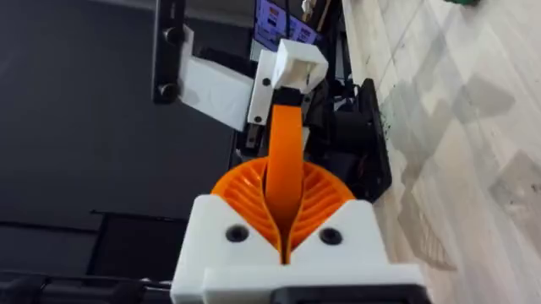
What is the distance between the spot at pixel <139, 122> and the holder at pixel <301, 62>, measured point to point? In meters, please. Just the number.
Answer: 2.40
How much is the distance from the spot at pixel <29, 207> to the spot at pixel <109, 143>? In meters, please. Just the number.
Answer: 0.63
Which is at less depth: the spot at pixel <14, 67> or the holder at pixel <301, 62>?
Answer: holder at pixel <301, 62>
So how far away from us is the spot at pixel <144, 64> in this picture? In meters, please. Just the number.
Answer: 2.68
Guess how far the spot at pixel <500, 192> is from the lens. In meters, please. Just the number.
Answer: 0.24
So which is further, the spot at pixel <139, 122> or the spot at pixel <29, 207>?
Answer: spot at pixel <139, 122>
How far does the spot at pixel <68, 171> lie from the point of view of this shot? In meters, please. Just the number.
Answer: 2.14
